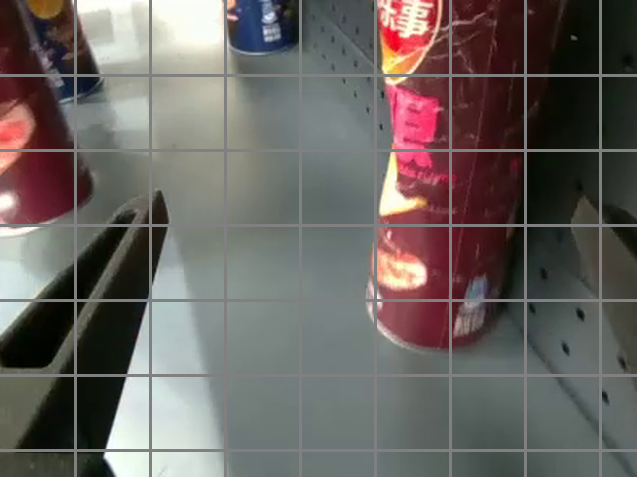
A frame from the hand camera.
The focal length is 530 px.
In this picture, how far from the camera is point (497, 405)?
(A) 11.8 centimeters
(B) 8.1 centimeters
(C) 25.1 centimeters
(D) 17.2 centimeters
C
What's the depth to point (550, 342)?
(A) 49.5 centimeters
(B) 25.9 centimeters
B
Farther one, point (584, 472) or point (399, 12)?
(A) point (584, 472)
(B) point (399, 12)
A
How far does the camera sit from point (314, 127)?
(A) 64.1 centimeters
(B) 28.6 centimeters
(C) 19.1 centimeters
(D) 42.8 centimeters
D
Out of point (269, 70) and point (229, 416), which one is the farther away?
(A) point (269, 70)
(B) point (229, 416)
A
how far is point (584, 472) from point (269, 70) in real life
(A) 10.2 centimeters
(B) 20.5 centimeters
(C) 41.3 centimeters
C
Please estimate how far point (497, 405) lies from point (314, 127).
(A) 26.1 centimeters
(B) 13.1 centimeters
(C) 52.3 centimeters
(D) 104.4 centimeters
A
